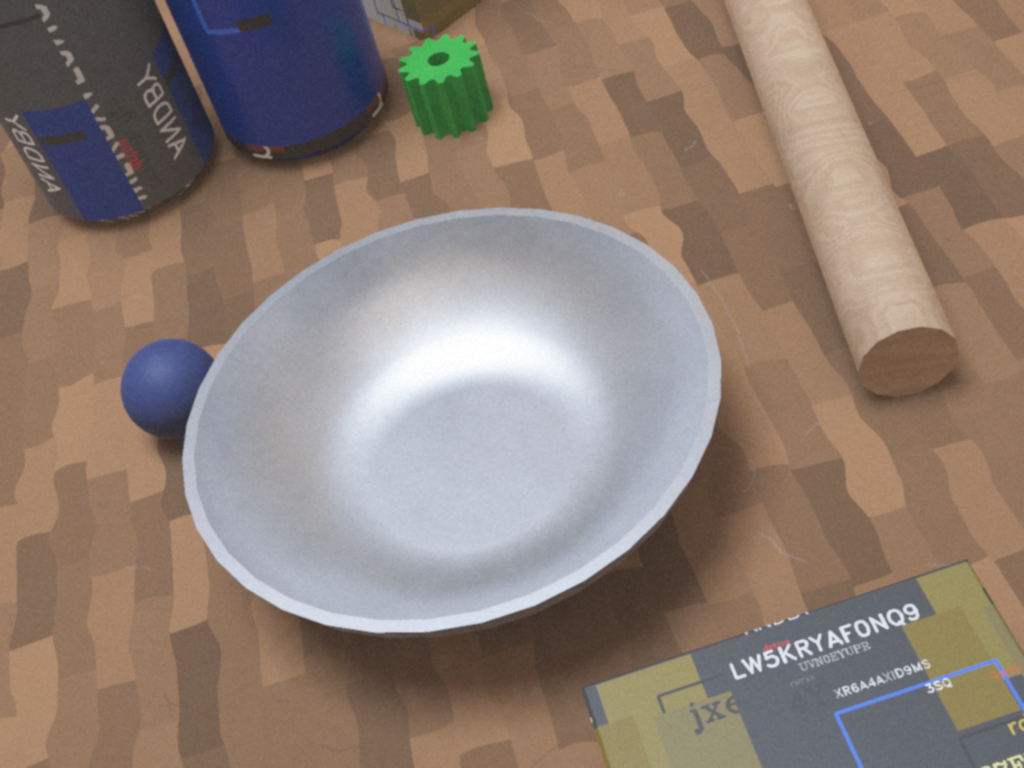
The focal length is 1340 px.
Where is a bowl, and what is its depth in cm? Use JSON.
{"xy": [452, 422], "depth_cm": 36.2}
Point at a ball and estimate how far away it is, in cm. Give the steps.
Pixel: (164, 385)
Endpoints: (144, 430), (178, 339)
Apparent size = √((178 - 144)² + (430 - 339)²) = 97 px
True size ≈ 2.7 cm
Depth = focal length × true size / apparent size = 1340 × 2.7 / 97 = 37.3 cm
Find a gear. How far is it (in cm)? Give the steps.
Pixel: (446, 86)
Endpoints: (433, 40), (459, 137)
Apparent size = √((459 - 433)² + (137 - 40)²) = 100 px
True size ≈ 3.4 cm
Depth = focal length × true size / apparent size = 1340 × 3.4 / 100 = 45.6 cm
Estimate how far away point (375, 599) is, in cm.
32.0
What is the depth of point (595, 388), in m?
0.36
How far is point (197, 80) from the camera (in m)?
0.51
